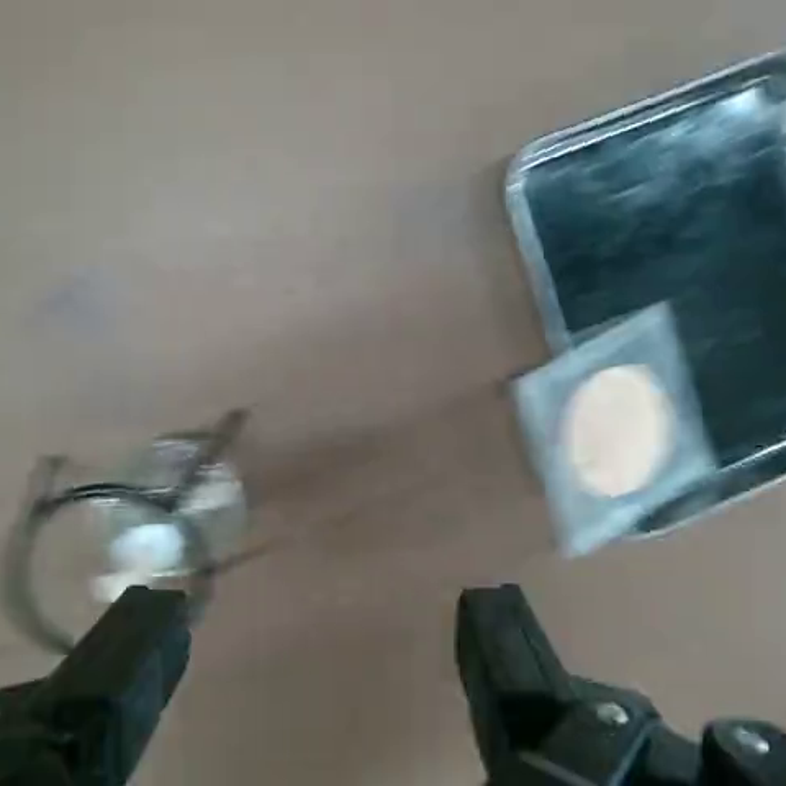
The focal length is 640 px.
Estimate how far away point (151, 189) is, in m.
0.35
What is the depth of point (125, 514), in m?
0.39
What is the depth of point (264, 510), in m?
0.40
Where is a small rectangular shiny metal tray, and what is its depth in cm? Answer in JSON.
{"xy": [691, 200], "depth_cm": 40.0}
